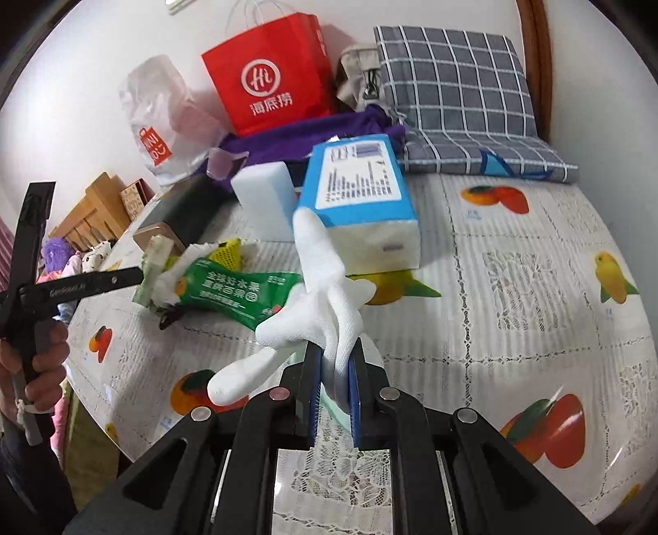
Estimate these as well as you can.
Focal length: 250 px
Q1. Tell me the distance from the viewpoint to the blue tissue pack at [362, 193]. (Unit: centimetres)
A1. 18.2

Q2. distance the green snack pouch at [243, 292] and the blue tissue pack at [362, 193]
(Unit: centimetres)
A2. 12.7

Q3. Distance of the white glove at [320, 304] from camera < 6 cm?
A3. No.

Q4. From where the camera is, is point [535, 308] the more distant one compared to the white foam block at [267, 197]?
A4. No.

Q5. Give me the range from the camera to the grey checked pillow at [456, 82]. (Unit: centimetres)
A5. 28.0

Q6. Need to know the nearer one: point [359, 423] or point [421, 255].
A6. point [359, 423]

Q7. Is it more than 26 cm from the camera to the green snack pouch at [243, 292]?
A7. No.

